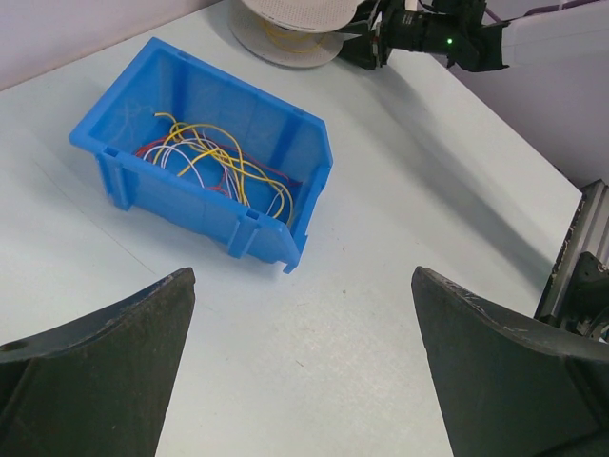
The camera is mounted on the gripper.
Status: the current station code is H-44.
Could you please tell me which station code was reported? The reported station code is H-44.
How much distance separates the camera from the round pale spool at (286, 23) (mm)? 526 mm
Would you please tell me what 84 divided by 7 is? It is 12.
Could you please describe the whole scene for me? A blue plastic bin holding loose red, yellow, white and blue strands sits on a white tabletop. Behind it is a round, pale, spool-like object next to a black mechanical device. Two dark gripper fingers reach in from the bottom of the view.
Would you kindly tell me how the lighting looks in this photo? Fairly even, with soft shadows.
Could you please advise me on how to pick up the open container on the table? Grip it by the rim and keep it level so that nothing inside spills out.
